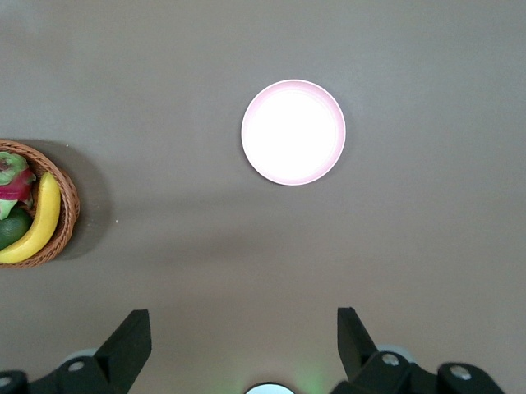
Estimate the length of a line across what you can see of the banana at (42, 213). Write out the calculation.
Actual size ~ 16.2 cm
Edges: (15, 262), (58, 186)
Size in pixels = sqrt((58 - 15)**2 + (262 - 186)**2) = 87 px
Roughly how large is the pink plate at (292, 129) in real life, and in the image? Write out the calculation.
Actual size ~ 19.6 cm
Edges: (293, 80), (293, 185)
Size in pixels = 185 - 80 = 105 px
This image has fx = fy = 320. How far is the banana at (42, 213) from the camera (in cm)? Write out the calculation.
Depth = focal length * actual size / size in pixels = 320 * 16.2 / 87 = 59.6 cm
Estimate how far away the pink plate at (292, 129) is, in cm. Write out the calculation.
Depth = focal length * actual size / size in pixels = 320 * 19.6 / 105 = 59.7 cm
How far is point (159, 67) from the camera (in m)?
0.60
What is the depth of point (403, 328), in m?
0.67
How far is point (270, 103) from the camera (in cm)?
59.7
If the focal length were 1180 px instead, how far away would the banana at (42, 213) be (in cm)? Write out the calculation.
Depth = focal length * actual size / size in pixels = 1180 * 16.2 / 87 = 219.7 cm
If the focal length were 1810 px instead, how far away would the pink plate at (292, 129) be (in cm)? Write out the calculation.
Depth = focal length * actual size / size in pixels = 1810 * 19.6 / 105 = 337.9 cm
